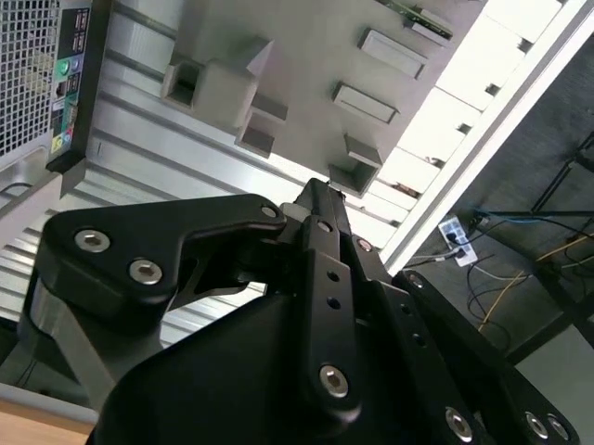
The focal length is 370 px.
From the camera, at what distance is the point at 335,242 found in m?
0.12

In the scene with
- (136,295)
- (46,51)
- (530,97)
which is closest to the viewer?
(136,295)

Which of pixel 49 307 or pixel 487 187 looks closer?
pixel 49 307

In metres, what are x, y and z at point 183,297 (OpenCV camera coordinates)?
(-0.030, 0.021, 0.099)

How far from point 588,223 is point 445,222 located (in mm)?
491

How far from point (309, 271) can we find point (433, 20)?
0.860 ft

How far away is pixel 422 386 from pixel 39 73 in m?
0.32

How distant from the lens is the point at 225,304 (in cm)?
47.9

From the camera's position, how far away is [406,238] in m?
0.42

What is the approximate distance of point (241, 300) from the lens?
1.557 feet

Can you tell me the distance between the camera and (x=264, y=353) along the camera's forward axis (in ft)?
0.24

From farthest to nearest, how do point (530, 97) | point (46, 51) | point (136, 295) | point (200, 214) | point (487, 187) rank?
point (487, 187), point (530, 97), point (46, 51), point (200, 214), point (136, 295)

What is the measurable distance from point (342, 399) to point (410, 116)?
0.31m

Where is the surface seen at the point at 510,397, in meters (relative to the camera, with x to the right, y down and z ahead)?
(0.050, 0.041, 0.085)

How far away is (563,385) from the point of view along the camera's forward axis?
1.47 m

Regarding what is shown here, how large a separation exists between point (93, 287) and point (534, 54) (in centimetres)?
37.4

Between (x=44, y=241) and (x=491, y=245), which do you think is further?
(x=491, y=245)

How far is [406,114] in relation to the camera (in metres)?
0.33

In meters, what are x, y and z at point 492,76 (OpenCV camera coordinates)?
(0.173, -0.126, 0.320)

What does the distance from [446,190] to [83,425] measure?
0.99 m

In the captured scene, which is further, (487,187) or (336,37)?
(487,187)

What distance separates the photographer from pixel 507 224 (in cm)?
130.5

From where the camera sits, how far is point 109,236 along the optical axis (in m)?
0.08
